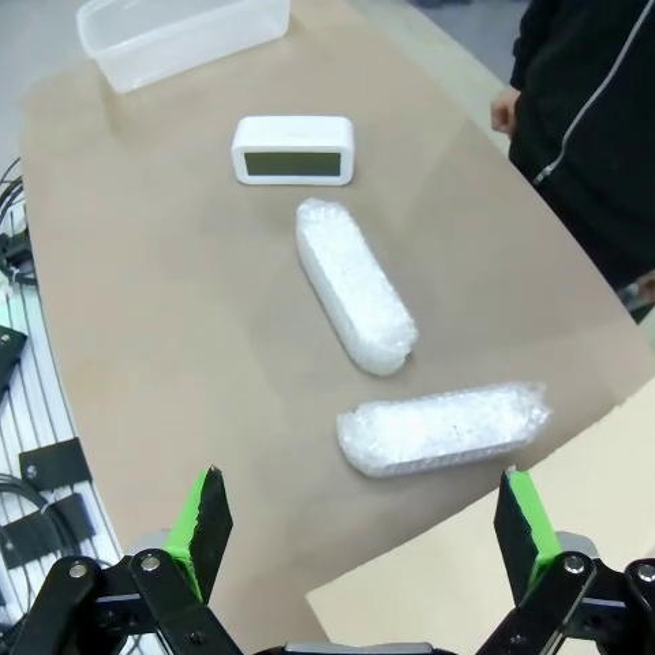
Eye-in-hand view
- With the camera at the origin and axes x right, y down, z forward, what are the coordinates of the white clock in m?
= (-0.065, -0.206, 0.510)
